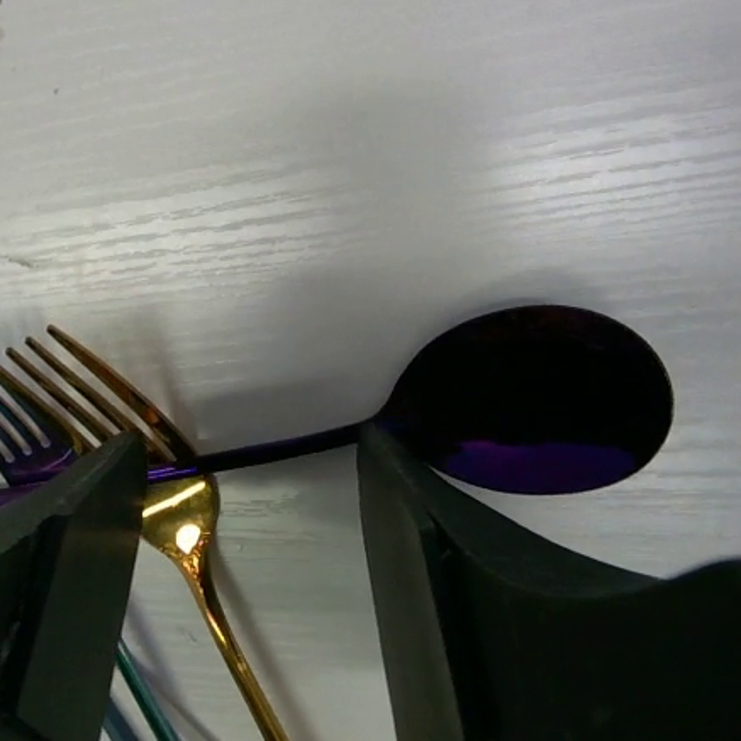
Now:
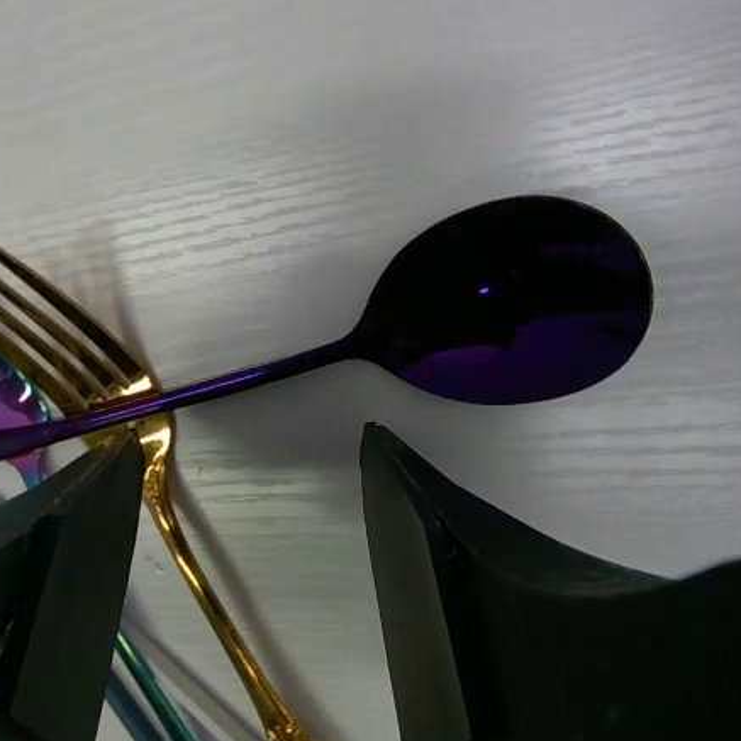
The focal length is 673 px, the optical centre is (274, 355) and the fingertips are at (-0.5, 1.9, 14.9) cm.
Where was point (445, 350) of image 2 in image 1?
[468, 441]
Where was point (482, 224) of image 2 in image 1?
[500, 328]
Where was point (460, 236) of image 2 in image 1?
[479, 337]
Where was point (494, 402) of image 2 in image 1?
[517, 491]
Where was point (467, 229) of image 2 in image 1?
[486, 332]
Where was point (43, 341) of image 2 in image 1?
[95, 420]
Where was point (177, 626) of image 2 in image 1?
[204, 695]
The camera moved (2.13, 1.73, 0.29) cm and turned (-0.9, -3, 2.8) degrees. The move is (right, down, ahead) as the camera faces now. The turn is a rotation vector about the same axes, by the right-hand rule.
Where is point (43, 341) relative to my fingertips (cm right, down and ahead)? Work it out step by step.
Same point in image 1: (95, 420)
Lens distortion: small
Without the rotation = (95, 420) rotated by (0.9, 3, -2.8) degrees = (136, 416)
Shift in x = 136 - 43 = 93 px
Pixels from centre = 136 - 274 = -138 px
Depth = (focal length * move right - pixels from centre * move ahead) / shift = (673 * 2.13 - (-138) * 0.29) / 93 = (1433.49 - (-40.02)) / 93 = 1473.51 / 93 = 15.8 cm
Right of the camera = (x - centre x) * depth / focal length = (43 - 274) * 15.8 / 673 = -5.4 cm
Down from the camera = (y - centre y) * depth / focal length = (341 - 355) * 15.8 / 673 = -0.3 cm
From the fingertips = (right, down, depth) - fingertips = (-5.4, -0.3, 15.8) - (-0.5, 1.9, 14.9) = (-4.9, -2.2, 0.9) cm
Between the fingers? no
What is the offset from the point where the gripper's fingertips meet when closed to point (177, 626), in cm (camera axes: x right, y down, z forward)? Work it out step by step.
Same point in image 1: (204, 695)
Lens distortion: small
Without the rotation = (204, 695) rotated by (0.9, 3, -2.8) degrees = (256, 683)
Shift in x = 256 - 177 = 79 px
Pixels from centre = 256 - 274 = -18 px
Depth = (focal length * move right - pixels from centre * move ahead) / shift = (673 * 2.13 - (-18) * 0.29) / 79 = (1433.49 - (-5.22)) / 79 = 1438.71 / 79 = 18.2 cm
Right of the camera = (x - centre x) * depth / focal length = (177 - 274) * 18.2 / 673 = -2.6 cm
Down from the camera = (y - centre y) * depth / focal length = (626 - 355) * 18.2 / 673 = 7.3 cm
From the fingertips = (right, down, depth) - fingertips = (-2.6, 7.3, 18.2) - (-0.5, 1.9, 14.9) = (-2.1, 5.4, 3.3) cm
Between the fingers? no
